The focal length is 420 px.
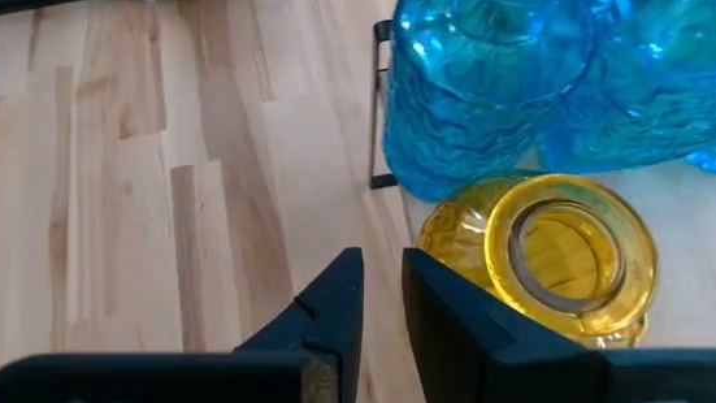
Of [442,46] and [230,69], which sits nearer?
[442,46]

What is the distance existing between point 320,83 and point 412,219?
156 millimetres

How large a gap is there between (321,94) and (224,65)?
10.2 cm

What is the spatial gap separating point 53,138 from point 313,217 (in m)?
0.254

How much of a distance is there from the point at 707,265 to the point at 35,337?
1.421 ft

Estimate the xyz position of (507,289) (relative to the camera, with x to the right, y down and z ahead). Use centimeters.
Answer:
(3.9, 2.3, 11.1)

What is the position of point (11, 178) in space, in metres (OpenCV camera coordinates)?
(-0.307, -0.020, 0.361)

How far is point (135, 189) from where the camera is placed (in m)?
0.357

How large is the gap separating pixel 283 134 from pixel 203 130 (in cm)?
7.4

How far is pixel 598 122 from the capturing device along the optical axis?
14.3 cm

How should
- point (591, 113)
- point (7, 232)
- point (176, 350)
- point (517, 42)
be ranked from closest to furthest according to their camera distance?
point (517, 42) < point (591, 113) < point (176, 350) < point (7, 232)

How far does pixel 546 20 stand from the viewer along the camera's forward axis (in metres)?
0.115

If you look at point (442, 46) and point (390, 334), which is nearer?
point (442, 46)

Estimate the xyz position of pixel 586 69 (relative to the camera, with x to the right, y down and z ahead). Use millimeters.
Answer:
(68, -39, 125)

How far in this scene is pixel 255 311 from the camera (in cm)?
32.1

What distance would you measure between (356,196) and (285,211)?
61 millimetres

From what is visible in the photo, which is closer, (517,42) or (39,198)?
(517,42)

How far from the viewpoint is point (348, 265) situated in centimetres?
9.2

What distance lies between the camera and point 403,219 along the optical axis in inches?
13.66

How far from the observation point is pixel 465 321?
69mm

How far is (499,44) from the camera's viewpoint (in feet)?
0.386

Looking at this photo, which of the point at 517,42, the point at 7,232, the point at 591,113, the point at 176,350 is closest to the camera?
the point at 517,42

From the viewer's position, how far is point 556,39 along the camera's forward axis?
0.386 ft
